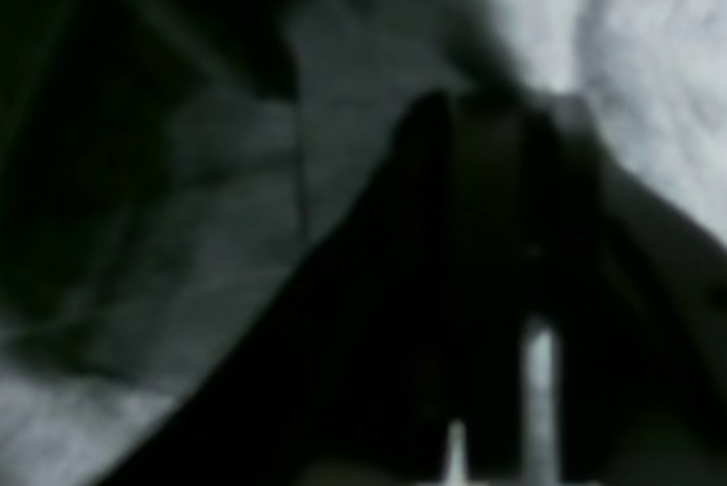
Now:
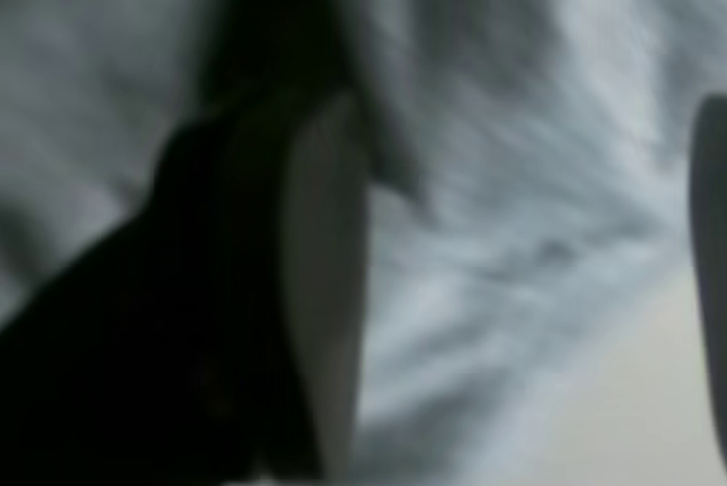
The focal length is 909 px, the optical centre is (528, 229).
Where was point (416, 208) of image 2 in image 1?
hidden
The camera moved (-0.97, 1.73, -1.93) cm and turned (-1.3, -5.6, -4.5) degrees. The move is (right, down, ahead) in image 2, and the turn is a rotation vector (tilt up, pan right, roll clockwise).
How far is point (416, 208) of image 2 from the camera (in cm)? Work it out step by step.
Same point in image 1: hidden, so can't triangulate
Depth ≈ 20.3 cm
